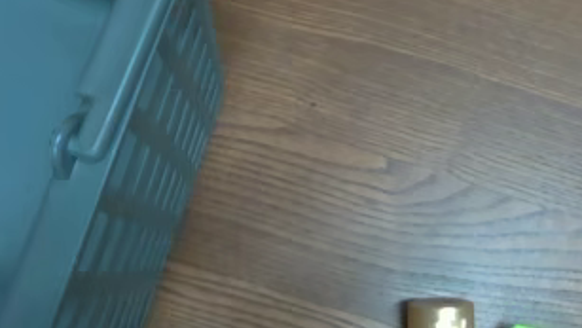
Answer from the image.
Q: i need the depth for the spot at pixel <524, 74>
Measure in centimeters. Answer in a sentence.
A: Measured from the camera, the spot at pixel <524, 74> is 48.7 centimeters away.
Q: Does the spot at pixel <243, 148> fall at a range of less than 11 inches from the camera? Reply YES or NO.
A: NO
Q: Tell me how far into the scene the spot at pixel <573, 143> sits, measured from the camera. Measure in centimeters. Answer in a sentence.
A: The z-distance from the camera to the spot at pixel <573, 143> is 47.2 centimeters.
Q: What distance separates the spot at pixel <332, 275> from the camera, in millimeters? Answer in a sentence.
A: From the viewpoint of this photo, the spot at pixel <332, 275> is 468 millimeters away.
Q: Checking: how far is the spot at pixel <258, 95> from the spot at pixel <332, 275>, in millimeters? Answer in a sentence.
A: The vector from the spot at pixel <258, 95> to the spot at pixel <332, 275> has a length of 153 millimeters.
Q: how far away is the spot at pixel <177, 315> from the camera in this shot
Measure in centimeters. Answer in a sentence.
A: In camera coordinates, the spot at pixel <177, 315> has a depth of 47.3 centimeters.
